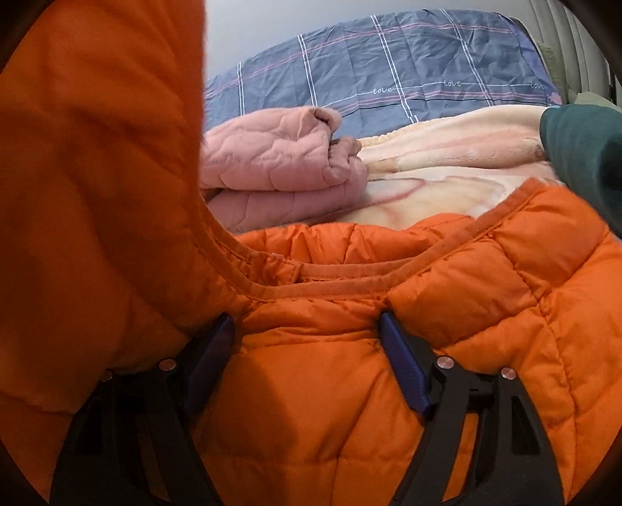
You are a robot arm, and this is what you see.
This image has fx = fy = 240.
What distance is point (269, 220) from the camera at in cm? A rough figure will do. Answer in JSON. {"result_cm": 24}
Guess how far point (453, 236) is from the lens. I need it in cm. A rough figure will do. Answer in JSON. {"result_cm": 10}
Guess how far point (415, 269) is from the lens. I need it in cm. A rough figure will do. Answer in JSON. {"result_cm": 10}
